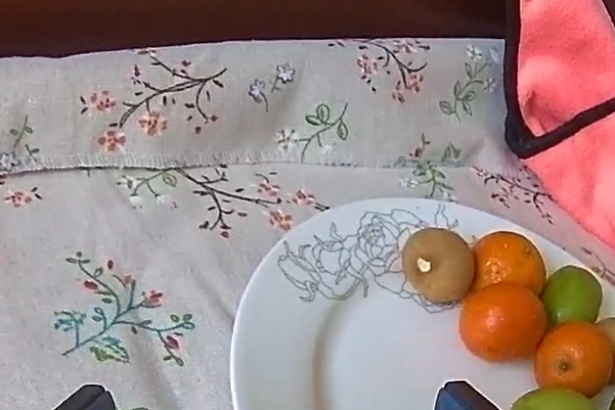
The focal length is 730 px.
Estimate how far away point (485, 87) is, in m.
0.383
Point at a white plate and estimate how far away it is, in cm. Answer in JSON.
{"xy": [339, 360], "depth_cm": 25.8}
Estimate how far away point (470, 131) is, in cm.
37.3
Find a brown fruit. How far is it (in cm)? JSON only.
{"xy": [437, 258], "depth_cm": 27.9}
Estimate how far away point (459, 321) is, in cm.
28.9
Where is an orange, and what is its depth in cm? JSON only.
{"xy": [503, 321], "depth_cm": 26.2}
